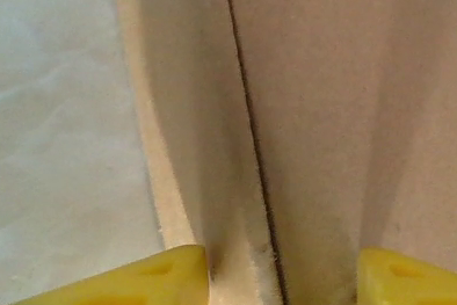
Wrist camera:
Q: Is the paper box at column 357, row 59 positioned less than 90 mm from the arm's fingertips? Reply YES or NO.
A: YES
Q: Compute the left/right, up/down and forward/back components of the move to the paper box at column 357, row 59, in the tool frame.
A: right by 17 mm; up by 37 mm; forward by 24 mm
